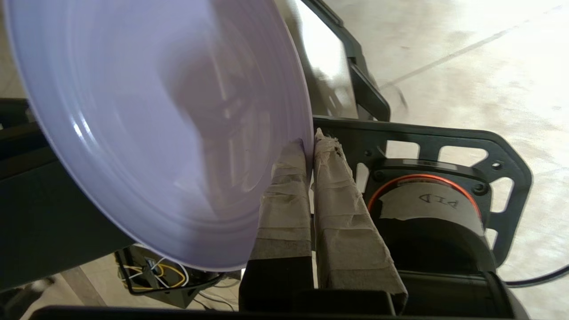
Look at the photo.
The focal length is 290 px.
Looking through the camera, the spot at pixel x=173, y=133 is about 0.21m away.
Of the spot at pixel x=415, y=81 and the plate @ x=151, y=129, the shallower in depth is the plate @ x=151, y=129.
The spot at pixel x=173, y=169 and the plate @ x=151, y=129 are 0.03m apart.
